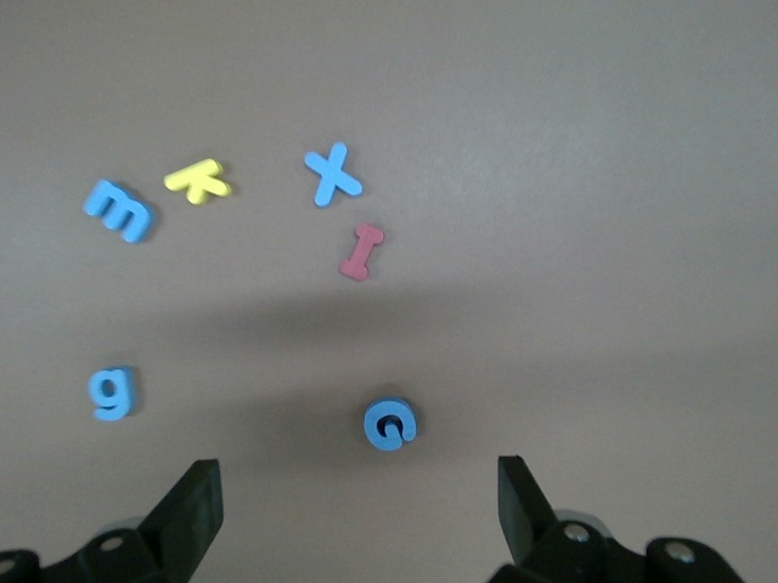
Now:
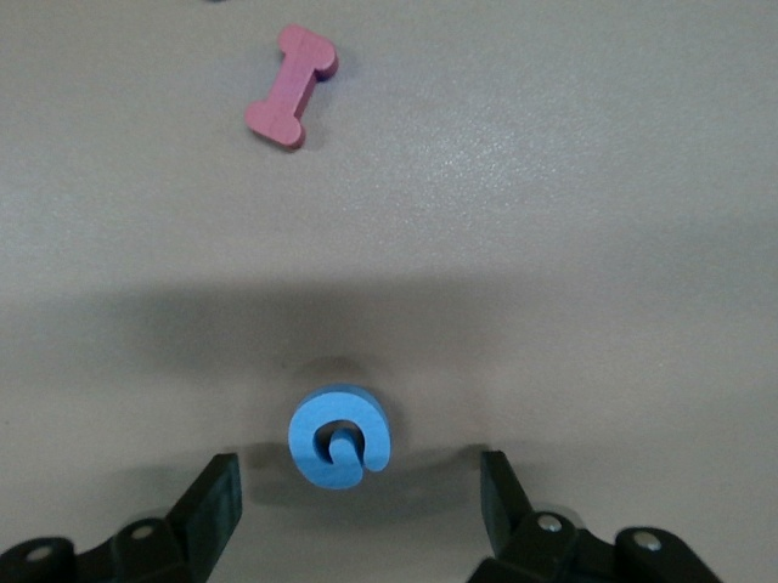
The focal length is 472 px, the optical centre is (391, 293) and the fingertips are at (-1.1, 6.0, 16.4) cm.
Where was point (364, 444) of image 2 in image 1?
[402, 427]
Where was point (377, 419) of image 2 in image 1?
[409, 414]
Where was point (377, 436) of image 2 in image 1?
[409, 423]
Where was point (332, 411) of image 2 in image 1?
[386, 410]
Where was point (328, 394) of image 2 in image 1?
[384, 402]
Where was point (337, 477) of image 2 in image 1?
[388, 444]
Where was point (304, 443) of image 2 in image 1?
[372, 426]
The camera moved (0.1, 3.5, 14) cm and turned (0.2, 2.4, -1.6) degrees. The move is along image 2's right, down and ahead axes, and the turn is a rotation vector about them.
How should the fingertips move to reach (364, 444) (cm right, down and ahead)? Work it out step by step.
Same point in image 1: (402, 427)
Lens distortion: small, but the shift is too small to rely on once the turn is undone
Depth ≈ 15.3 cm
Right of the camera = (x − centre x) × depth / focal length = (364 − 391) × 15.3 / 472 = -0.9 cm
Down from the camera = (y − centre y) × depth / focal length = (444 − 293) × 15.3 / 472 = 4.9 cm
Offset = (right, down, depth) − fingertips = (-0.9, 4.9, 15.3) − (-1.1, 6.0, 16.4) = (0.2, -1.1, -1.1) cm
Between the fingers? maybe
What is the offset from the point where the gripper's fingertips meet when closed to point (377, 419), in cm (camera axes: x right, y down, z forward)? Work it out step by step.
Same point in image 1: (409, 414)
Lens distortion: small
Corrected for the turn = (409, 414) rotated by (-0.2, -2.4, 1.6) degrees = (386, 416)
Shift in x = 386 − 377 = 9 px, too small to triangulate
Depth ≈ 14.5 cm
Right of the camera = (x − centre x) × depth / focal length = (377 − 391) × 14.5 / 472 = -0.4 cm
Down from the camera = (y − centre y) × depth / focal length = (419 − 293) × 14.5 / 472 = 3.9 cm
Offset = (right, down, depth) − fingertips = (-0.4, 3.9, 14.5) − (-1.1, 6.0, 16.4) = (0.7, -2.1, -1.9) cm
Between the fingers? no
